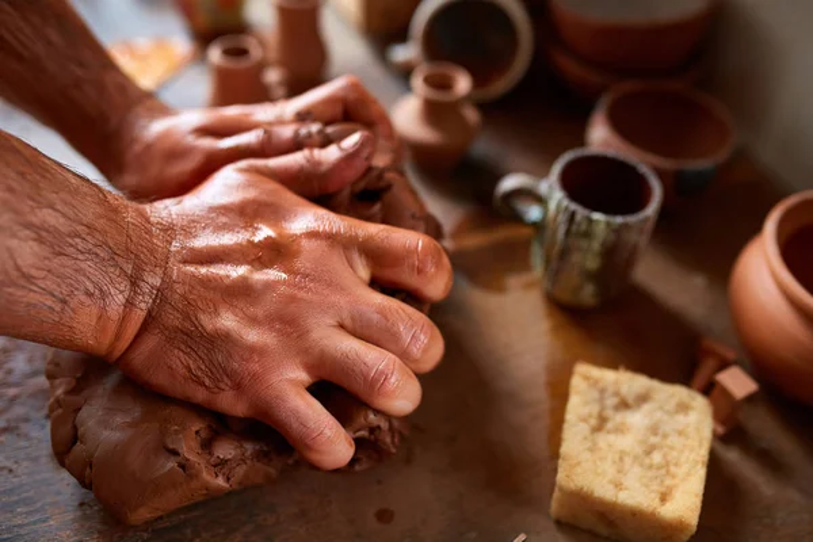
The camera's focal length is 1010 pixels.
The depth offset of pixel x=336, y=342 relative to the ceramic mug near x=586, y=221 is -8.3 centimetres.
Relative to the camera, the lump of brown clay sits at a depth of 49.6 centimetres.
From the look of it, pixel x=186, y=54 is 81.9 centimetres from the camera.
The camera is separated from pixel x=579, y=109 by 81.0 centimetres.
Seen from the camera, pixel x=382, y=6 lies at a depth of 85.1 centimetres.
